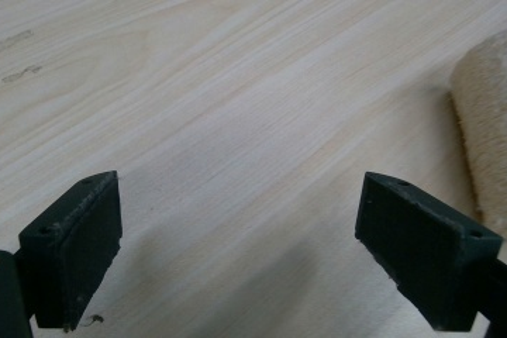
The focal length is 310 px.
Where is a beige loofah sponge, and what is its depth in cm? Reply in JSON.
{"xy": [480, 79], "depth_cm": 12.4}
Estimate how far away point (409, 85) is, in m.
0.156
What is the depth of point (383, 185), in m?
0.083
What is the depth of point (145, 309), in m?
0.108
